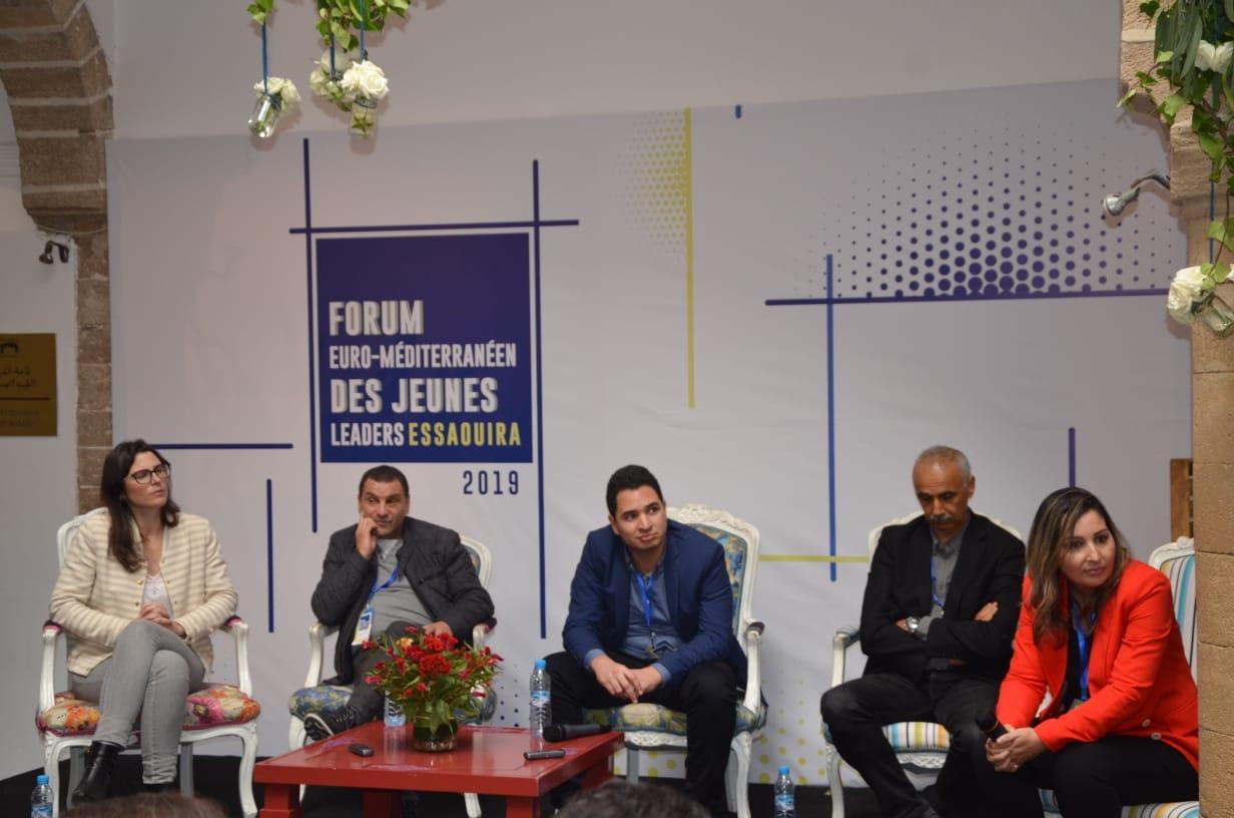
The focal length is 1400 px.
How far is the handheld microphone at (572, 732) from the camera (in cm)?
456.2
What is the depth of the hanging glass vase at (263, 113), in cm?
250.8
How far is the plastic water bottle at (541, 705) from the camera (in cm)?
485.2
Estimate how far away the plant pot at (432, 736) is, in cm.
440.6
